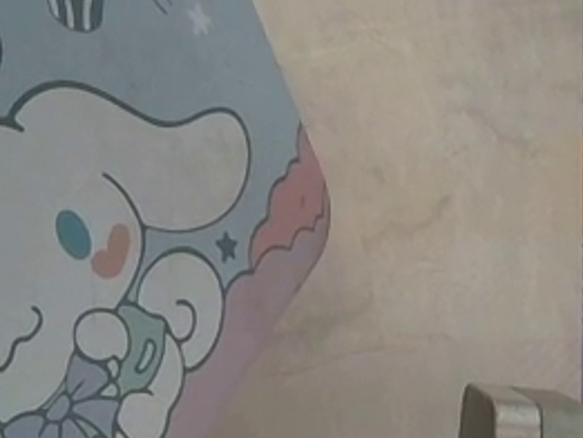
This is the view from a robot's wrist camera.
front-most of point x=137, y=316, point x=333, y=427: Point x=137, y=316
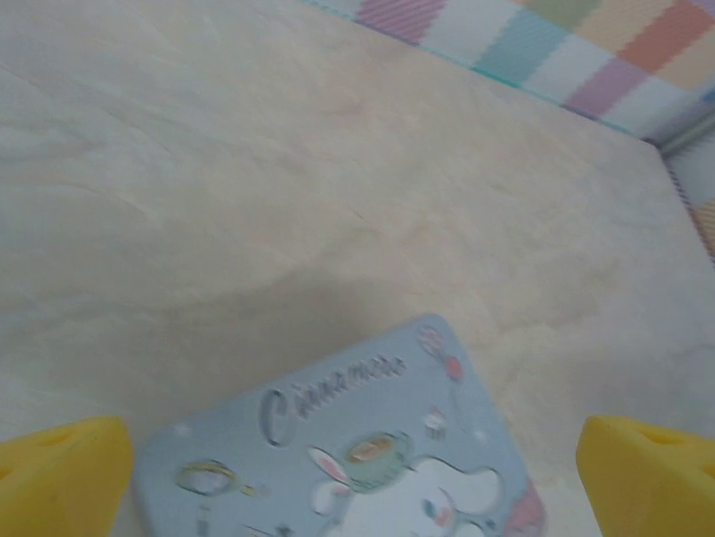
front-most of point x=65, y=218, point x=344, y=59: Point x=65, y=218
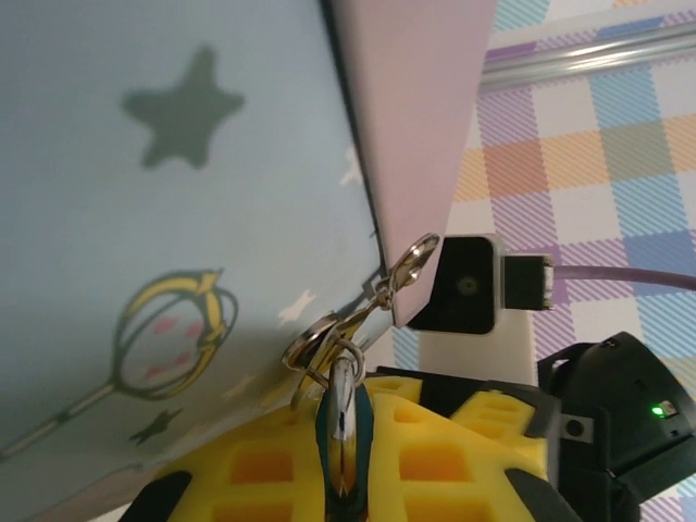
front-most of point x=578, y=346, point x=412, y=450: Point x=412, y=450
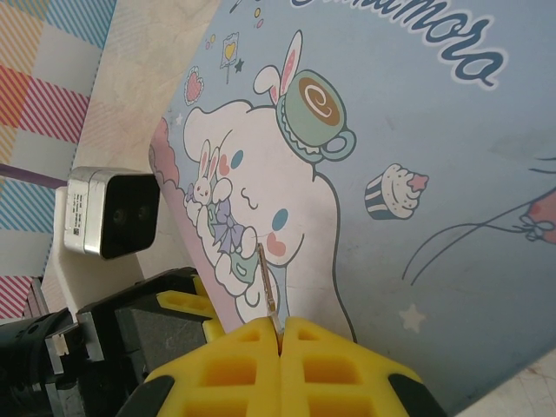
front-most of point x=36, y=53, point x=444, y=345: Point x=444, y=345
